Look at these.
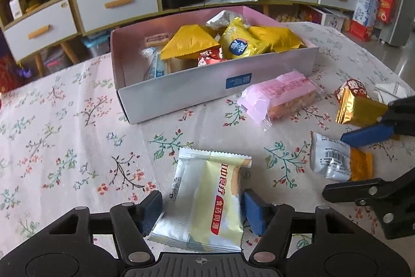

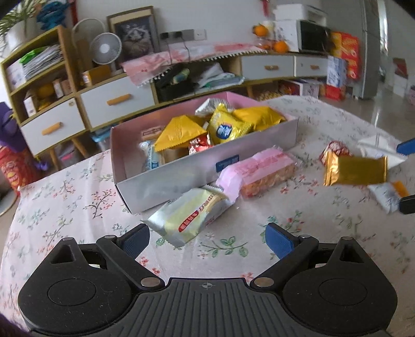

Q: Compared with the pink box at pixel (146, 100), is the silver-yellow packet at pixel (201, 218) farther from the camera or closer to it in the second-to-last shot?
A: Closer.
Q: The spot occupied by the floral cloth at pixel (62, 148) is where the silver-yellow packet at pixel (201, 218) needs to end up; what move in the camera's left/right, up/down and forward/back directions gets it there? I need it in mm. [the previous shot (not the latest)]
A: Left: 155 millimetres, up: 45 millimetres and forward: 66 millimetres.
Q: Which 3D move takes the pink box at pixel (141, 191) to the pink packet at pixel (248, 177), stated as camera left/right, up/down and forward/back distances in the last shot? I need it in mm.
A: Right: 108 millimetres, up: 15 millimetres and back: 0 millimetres.
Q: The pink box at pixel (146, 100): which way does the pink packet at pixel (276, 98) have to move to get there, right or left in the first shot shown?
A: Left.
